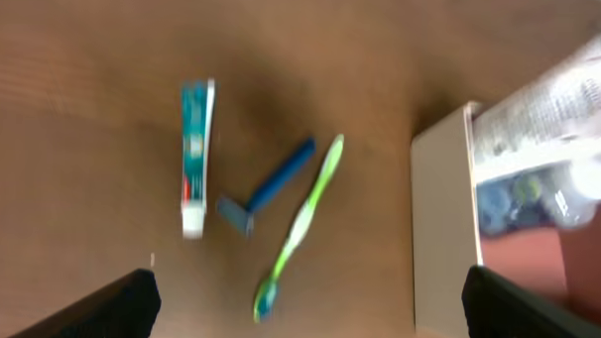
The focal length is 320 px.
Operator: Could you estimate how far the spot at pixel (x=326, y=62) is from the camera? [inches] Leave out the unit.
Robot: 14.4
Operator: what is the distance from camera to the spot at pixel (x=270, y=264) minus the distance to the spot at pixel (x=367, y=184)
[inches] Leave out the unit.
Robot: -1.7
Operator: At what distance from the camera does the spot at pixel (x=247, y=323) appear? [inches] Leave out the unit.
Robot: 10.7
